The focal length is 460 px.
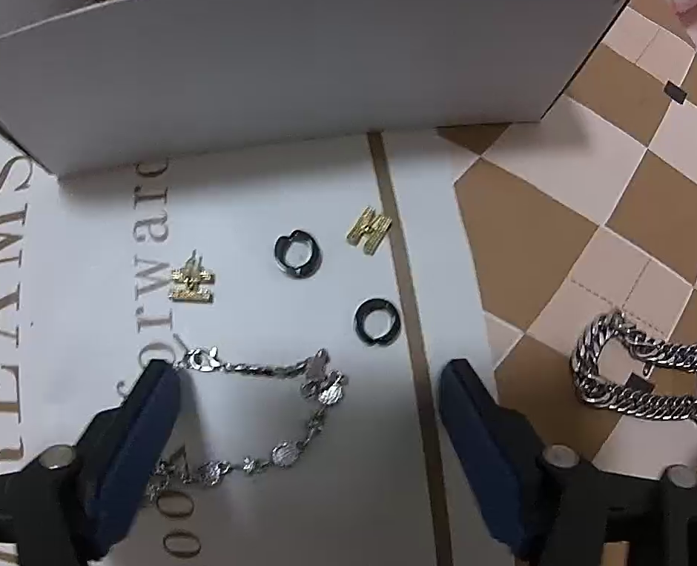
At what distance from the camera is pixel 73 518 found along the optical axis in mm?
60

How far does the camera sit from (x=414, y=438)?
0.124 m

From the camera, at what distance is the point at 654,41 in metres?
0.173

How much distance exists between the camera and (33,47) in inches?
2.84

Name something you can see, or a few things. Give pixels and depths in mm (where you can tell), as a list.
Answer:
- open white cardboard box (289, 67): 104 mm
- thin silver charm bracelet (273, 421)
- white printed cloth (6, 259): 124 mm

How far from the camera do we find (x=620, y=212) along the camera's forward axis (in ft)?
0.479

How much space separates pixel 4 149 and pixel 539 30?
189mm

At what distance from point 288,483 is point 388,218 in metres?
0.084

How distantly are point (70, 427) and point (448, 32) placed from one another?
15.4cm

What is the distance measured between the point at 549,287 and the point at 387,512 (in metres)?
0.084

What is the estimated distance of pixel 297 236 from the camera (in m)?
0.133

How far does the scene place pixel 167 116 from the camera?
0.375 feet

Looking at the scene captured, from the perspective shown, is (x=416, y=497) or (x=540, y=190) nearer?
(x=416, y=497)

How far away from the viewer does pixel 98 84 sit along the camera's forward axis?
92 millimetres

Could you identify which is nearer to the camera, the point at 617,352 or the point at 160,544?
the point at 160,544

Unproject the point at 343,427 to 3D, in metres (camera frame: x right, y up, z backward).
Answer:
(-0.001, -0.041, -0.123)

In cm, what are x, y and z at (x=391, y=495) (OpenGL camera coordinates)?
(1.3, -6.1, -11.9)
